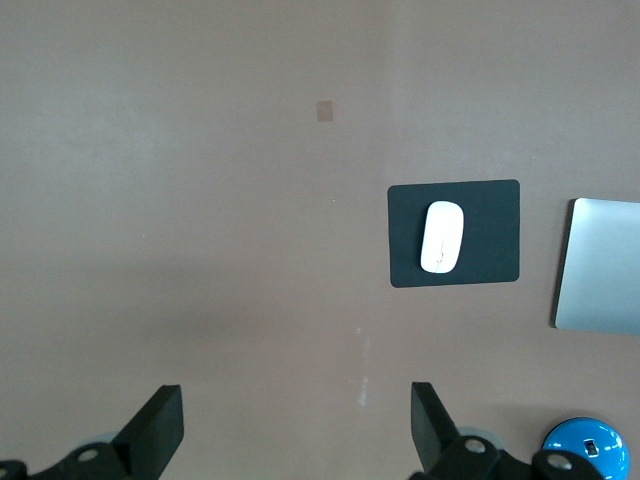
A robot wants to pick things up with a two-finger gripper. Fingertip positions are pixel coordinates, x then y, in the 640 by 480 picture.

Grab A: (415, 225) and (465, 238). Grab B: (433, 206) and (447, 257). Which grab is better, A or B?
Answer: A

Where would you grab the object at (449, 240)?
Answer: [[415, 233], [464, 240]]

